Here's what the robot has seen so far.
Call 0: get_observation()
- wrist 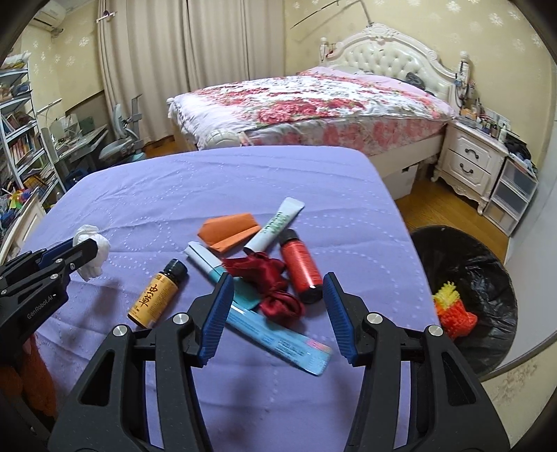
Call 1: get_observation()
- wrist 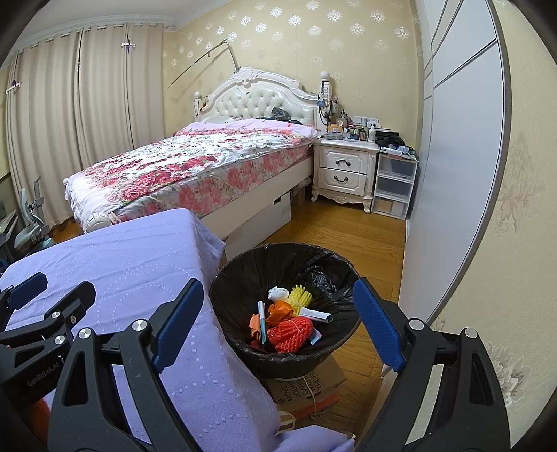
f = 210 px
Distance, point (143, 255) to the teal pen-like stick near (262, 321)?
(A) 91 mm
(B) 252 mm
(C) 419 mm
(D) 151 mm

B

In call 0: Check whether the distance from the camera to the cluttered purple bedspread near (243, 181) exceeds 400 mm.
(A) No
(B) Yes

A

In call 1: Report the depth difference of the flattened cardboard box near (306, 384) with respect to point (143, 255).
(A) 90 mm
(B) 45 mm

A

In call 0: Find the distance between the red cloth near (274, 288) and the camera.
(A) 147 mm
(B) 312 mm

A

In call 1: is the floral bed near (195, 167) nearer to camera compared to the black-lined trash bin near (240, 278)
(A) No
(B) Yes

A

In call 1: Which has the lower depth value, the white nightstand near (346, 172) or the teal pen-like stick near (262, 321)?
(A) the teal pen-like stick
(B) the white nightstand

A

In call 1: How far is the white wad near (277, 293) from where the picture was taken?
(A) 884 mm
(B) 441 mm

B

